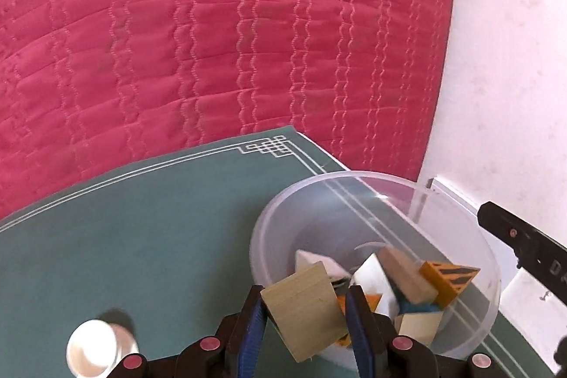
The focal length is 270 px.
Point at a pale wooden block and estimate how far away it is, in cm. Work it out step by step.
Position in the image: (305, 312)
Endpoints: (277, 328), (337, 298)
Span in pixels = sqrt((337 - 277)^2 + (328 - 298)^2) = 67 px
Physical span ≈ 2.9 cm
Distance from the camera = focal length * physical span / span in pixels = 270 * 2.9 / 67 = 11.7 cm
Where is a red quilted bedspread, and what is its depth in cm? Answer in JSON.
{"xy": [119, 41], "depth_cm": 24.5}
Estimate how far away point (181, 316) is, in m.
0.188
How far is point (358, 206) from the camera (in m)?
0.303
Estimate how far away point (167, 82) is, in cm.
33.1
